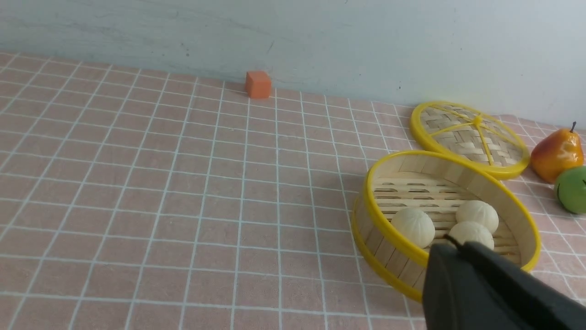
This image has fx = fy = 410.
the buns at (x=413, y=227) depth from viewpoint:
474 mm
the basket at (x=389, y=231) depth from viewpoint:
457 mm
the point at (x=236, y=60) depth from viewpoint:
747 mm
the point at (x=1, y=130) depth from viewpoint:
545 mm
the point at (x=350, y=185) depth from viewpoint:
607 mm
the point at (x=381, y=99) depth from viewpoint:
816 mm
the point at (x=371, y=315) range from camera:
445 mm
closer to camera (the point at (x=132, y=169) vs the point at (x=488, y=34)):
The point at (x=132, y=169)
